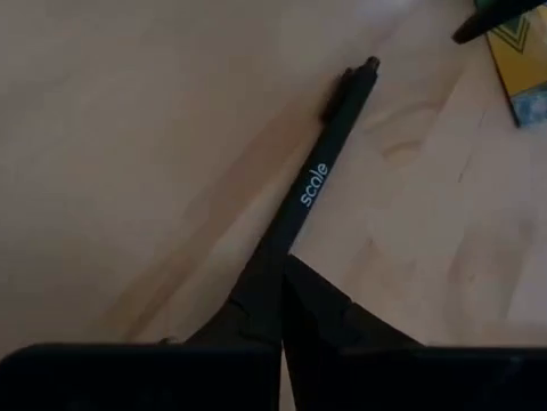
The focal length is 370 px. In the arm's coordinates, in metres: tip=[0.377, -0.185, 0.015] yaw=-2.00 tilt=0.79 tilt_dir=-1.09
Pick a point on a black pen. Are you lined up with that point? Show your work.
Black pen: at (318, 160)
Going straight down, the gripper lands at: (250, 277)
Gap right in the image ≈ 0.025 m
Gap up in the image ≈ 0.043 m
Image right, in the arm's axes = (cos(yaw), sin(yaw)) = (cos(-2.00), sin(-2.00)) = (-0.416, -0.909)
Image up, in the arm's axes = (-sin(yaw), cos(yaw)) = (0.909, -0.416)
Move = gap right × image right + gap up × image up = 0.025 × (-0.416, -0.909) + 0.043 × (0.909, -0.416) = (0.029, -0.041) m
New position = tip + move = (0.377, -0.185) + (0.029, -0.041) = (0.406, -0.226) m
Length of the move = √(0.029² + (-0.041)²) = 0.050 m
Lined up (within 0.02 m)? 0.050 ≥ 0.02, so no
